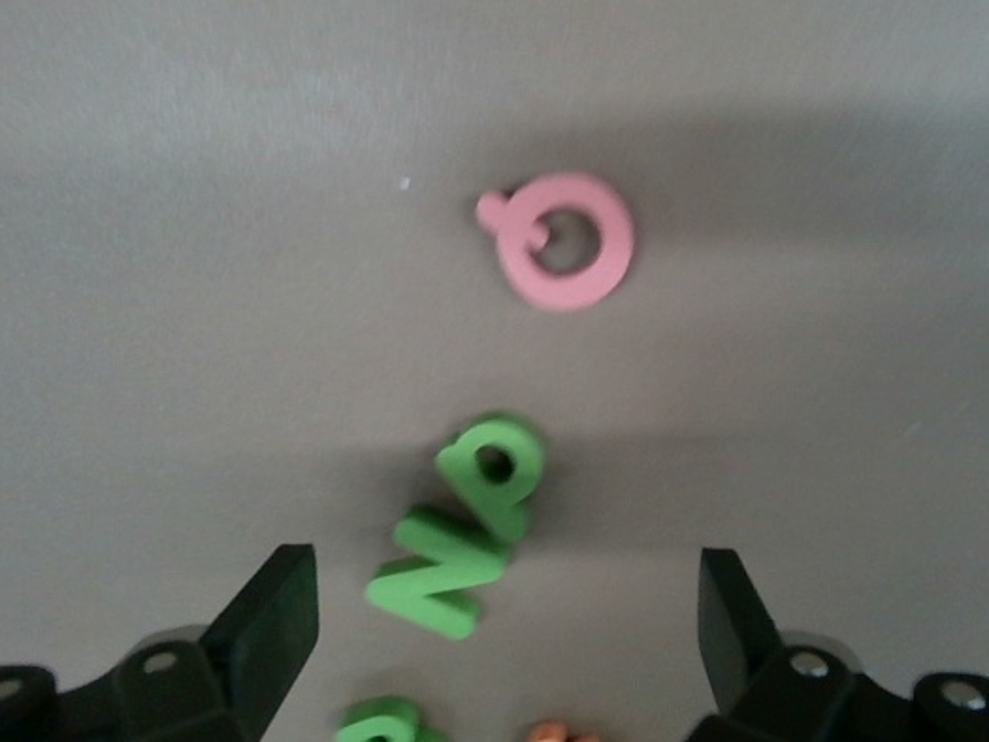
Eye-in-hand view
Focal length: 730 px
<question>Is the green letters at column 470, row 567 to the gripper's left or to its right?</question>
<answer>left</answer>
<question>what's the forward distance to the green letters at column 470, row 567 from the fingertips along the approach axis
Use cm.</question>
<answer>3.4</answer>
